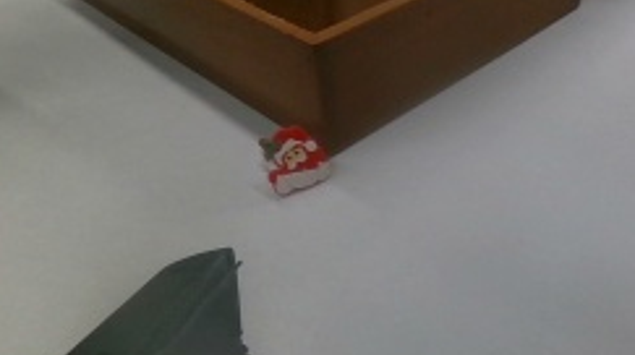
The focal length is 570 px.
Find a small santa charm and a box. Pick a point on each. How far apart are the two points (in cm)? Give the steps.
Small santa charm: pixel (299, 168), depth ≈ 22.1 cm
Box: pixel (301, 37), depth ≈ 20.5 cm
Offset across the image ≈ 4.6 cm
Depth offset = 22.1 − 20.5 = 1.6 cm
Total distance = √(offset across the image² + depth offset²) = √(4.6² + 1.6²) = 4.9 cm
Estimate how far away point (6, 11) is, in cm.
35.7
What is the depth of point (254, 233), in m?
0.210
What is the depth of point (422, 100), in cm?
26.5
